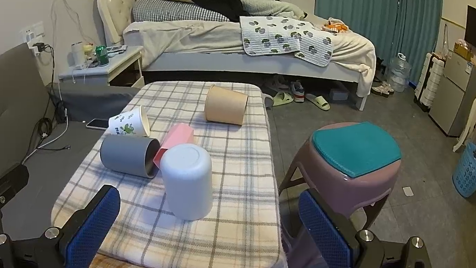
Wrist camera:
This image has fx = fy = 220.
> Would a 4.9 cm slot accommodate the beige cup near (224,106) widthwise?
No
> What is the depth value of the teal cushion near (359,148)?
I'd estimate 48.1 cm.
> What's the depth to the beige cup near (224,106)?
The depth is 47.2 cm.
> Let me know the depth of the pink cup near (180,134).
The camera is 39.3 cm from the pink cup near (180,134).
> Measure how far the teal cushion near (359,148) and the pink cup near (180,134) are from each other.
Around 47.4 cm, point to point.
